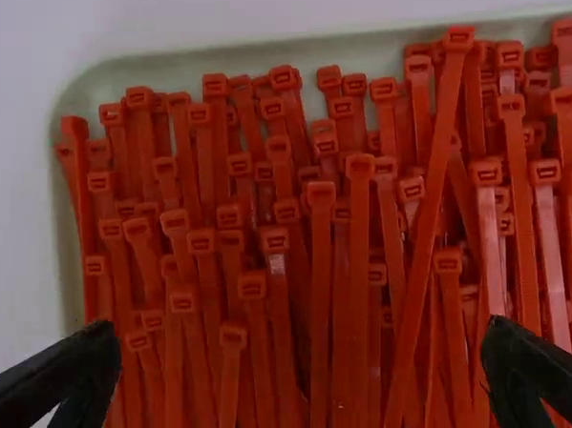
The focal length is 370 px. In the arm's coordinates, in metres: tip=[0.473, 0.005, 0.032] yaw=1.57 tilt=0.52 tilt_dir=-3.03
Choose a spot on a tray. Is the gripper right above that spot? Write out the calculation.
Tray: pixel (92, 76)
Spot straight below the gripper: (307, 305)
Error right in the picture: about -0.084 m
Error up in the picture: about 0.087 m
Picture right, in the arm's axes = (cos(yaw), sin(yaw)) = (cos(1.57), sin(1.57)) = (0.001, 1.000)
Picture up, in the arm's axes = (-sin(yaw), cos(yaw)) = (-1.000, 0.001)
Move = error right * picture right + error up * picture up = -0.084 * (0.001, 1.000) + 0.087 * (-1.000, 0.001) = (-0.087, -0.084) m
Goal = tip + move = (0.473, 0.005) + (-0.087, -0.084) = (0.386, -0.079) m
Length of the move = sqrt((-0.087)^2 + (-0.084)^2) = 0.121 m
Lined up (within 0.02 m)? 0.121 >= 0.02, so no
